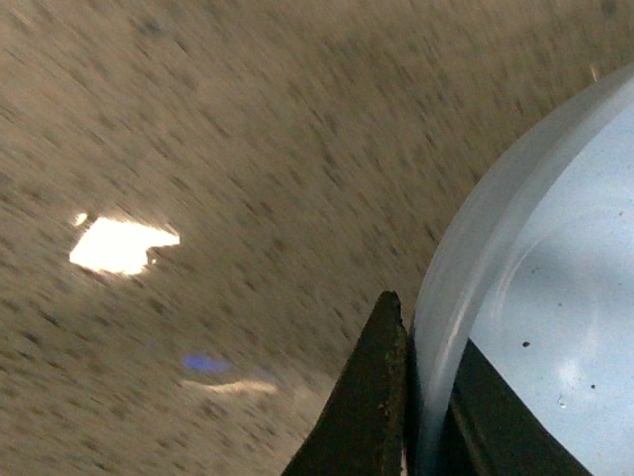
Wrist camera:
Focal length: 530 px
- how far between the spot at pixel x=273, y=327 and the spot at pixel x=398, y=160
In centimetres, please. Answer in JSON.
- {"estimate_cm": 5.5}
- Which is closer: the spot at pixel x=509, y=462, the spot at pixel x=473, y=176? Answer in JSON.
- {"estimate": "spot at pixel x=509, y=462"}
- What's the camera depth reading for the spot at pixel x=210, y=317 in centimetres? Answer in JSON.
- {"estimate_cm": 13.6}
